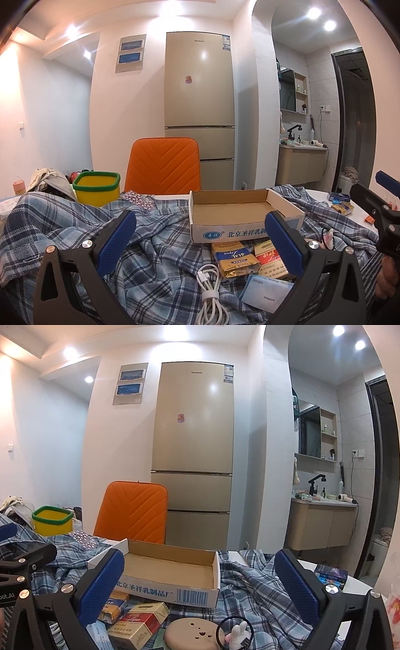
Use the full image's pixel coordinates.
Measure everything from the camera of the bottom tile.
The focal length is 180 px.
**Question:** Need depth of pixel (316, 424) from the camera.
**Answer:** 5 ft

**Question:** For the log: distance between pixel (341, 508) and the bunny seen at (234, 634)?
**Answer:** 5 ft

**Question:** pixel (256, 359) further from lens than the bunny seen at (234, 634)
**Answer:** yes

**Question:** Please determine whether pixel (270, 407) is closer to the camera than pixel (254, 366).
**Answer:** yes

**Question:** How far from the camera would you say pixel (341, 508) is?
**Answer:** 4 ft

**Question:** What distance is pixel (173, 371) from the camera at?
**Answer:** 4 ft

